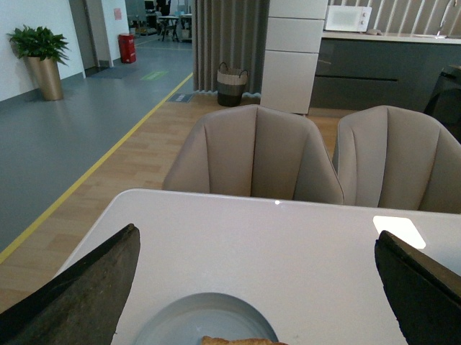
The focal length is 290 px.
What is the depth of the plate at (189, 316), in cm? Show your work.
True size: about 17.1 cm
Edge pixels: (147, 321), (262, 316)
Apparent size = sqrt((262 - 147)^2 + (321 - 316)^2) = 115 px
Depth = focal length * true size / apparent size = 290 * 17.1 / 115 = 43.1 cm
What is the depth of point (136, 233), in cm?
9.7
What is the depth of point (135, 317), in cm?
44.1
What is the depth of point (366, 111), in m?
0.82
